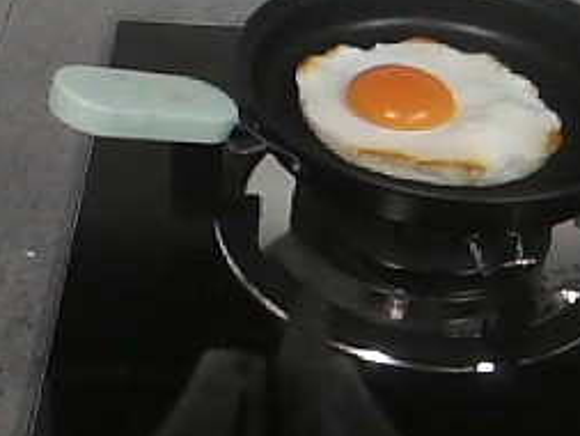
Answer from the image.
What's the range from the camera to the fried egg?
Answer:
42.7 cm
What does the pale green handle measure lengthwise?
Answer:
6.3 cm
Find the distance between the pale green handle and the camera.
Answer:
35.1 cm
The fried egg at pixel [418, 111] and the pale green handle at pixel [108, 102]: distance?
Answer:
13.0 cm
